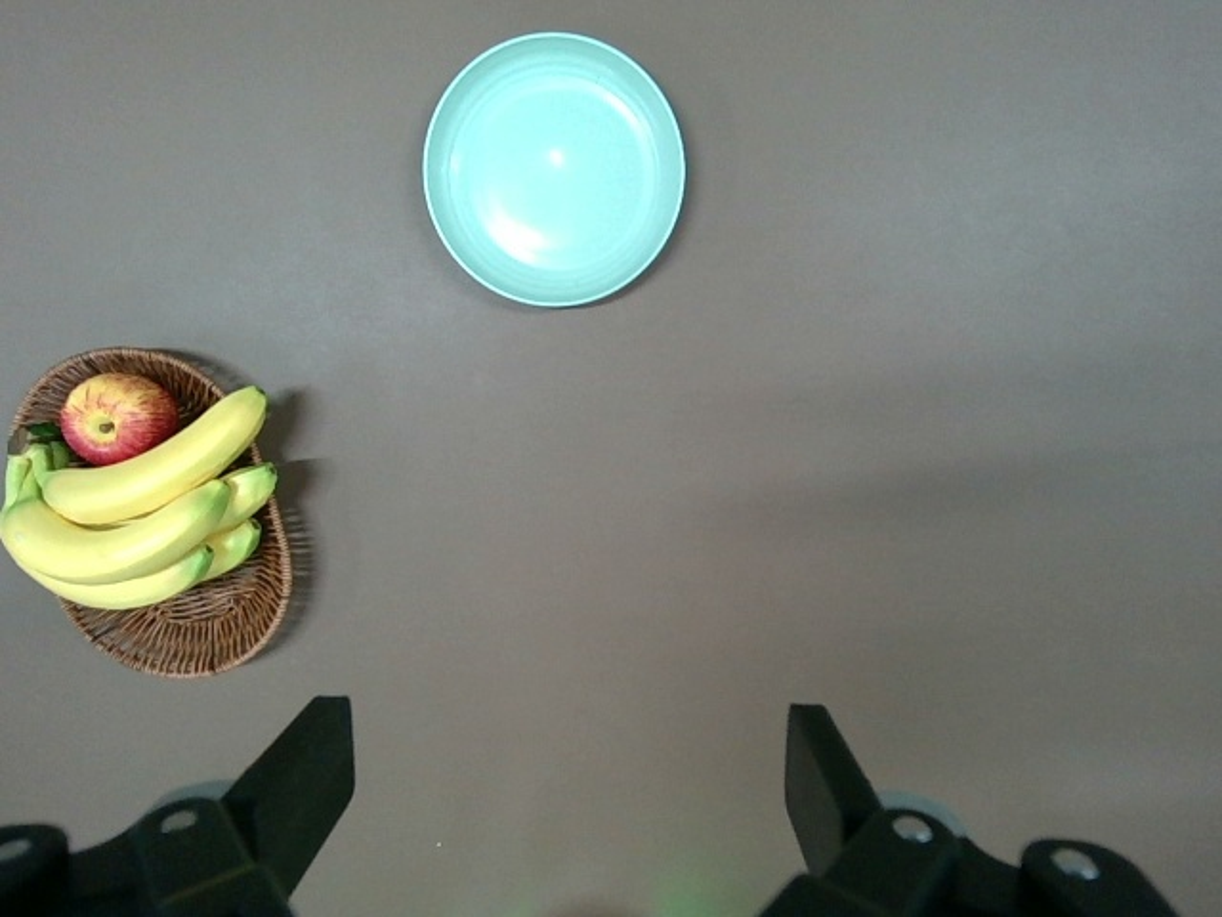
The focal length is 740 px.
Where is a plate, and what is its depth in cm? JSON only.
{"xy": [554, 144], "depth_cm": 57.2}
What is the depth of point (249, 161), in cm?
57.9
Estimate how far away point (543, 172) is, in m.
0.576
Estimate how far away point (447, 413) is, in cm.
61.4
